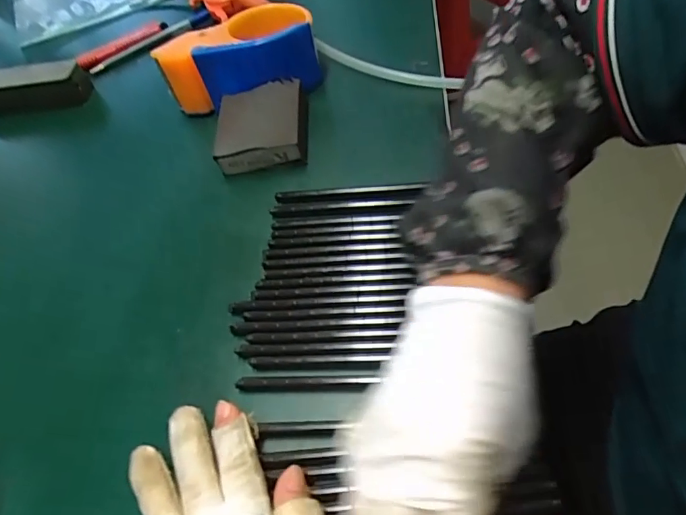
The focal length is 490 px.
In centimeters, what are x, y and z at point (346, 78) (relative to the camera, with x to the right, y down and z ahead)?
(0.5, -16.6, 45.5)

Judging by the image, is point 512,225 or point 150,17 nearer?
point 512,225

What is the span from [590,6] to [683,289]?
14.3cm

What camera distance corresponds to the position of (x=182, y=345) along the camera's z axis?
1.070 feet

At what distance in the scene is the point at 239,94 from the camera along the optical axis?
0.433 meters

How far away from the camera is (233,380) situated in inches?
12.01

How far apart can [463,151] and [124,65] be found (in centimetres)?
45.1

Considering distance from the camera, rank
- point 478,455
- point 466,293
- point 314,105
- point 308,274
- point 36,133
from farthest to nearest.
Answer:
point 36,133 > point 314,105 > point 308,274 > point 466,293 > point 478,455

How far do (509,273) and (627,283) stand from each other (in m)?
0.458

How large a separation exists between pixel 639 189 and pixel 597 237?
0.071m

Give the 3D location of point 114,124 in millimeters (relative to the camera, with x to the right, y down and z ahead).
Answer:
(-251, -147, 558)

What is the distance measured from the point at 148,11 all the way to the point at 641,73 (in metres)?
0.618

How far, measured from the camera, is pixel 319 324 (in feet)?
1.015

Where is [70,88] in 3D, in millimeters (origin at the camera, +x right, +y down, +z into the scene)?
(-270, -168, 505)

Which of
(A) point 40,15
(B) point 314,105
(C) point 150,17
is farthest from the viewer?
(A) point 40,15

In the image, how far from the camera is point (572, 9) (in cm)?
23.4

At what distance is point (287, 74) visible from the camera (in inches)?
16.92

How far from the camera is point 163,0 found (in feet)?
2.045

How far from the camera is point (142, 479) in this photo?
0.881 feet

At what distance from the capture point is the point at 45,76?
49.6cm

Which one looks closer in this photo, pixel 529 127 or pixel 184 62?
pixel 529 127

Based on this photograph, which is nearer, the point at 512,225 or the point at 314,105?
the point at 512,225

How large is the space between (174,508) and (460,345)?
0.563 feet
